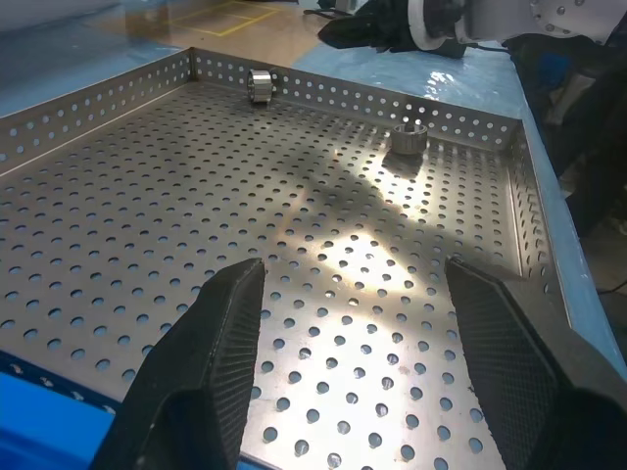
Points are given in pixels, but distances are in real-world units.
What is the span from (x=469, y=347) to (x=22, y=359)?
203 mm

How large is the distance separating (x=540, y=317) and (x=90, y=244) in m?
0.261

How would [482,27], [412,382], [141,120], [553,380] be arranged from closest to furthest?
[553,380]
[412,382]
[482,27]
[141,120]

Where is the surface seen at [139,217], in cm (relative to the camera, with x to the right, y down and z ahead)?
(-12.9, -1.5, 27.7)

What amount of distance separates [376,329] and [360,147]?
0.229m

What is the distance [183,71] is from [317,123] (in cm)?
19.0

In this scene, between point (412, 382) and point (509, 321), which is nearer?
point (509, 321)

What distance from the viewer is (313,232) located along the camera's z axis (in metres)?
0.283

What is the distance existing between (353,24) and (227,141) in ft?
0.527

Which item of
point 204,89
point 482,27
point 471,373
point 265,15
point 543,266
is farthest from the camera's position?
point 265,15

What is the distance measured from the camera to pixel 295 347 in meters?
0.207

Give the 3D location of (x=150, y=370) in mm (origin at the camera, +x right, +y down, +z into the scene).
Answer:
(-28, 23, 65)

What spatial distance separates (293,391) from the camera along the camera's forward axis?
0.188 metres

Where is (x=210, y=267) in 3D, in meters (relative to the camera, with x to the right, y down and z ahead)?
(-0.068, 0.019, 0.245)

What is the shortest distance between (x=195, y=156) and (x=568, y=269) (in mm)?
317

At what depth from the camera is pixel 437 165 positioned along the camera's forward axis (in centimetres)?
38.7

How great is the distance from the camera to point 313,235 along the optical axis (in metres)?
0.281

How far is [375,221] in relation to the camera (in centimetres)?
30.3

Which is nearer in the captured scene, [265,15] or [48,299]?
[48,299]

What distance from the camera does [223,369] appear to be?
0.068 m

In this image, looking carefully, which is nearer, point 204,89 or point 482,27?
point 482,27

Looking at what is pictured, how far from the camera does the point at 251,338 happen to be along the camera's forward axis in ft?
0.292

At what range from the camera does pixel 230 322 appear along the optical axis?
0.243ft
